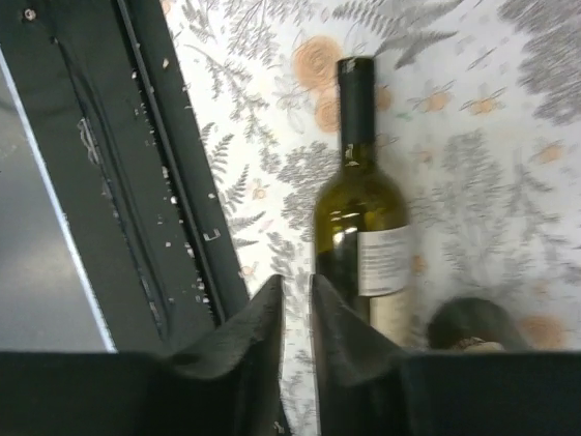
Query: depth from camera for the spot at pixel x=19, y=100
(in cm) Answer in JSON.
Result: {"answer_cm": 39.0}
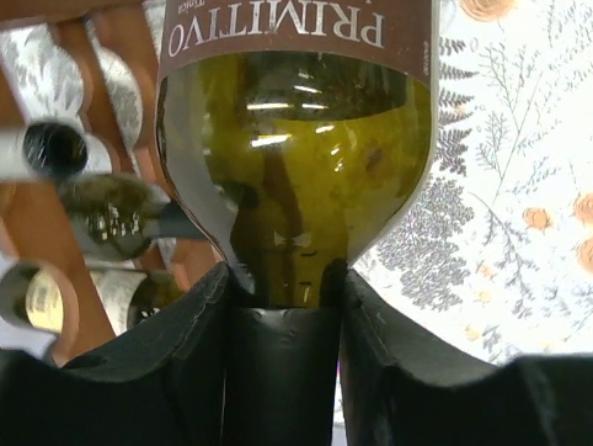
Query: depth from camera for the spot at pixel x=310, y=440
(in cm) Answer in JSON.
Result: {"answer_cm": 10.8}
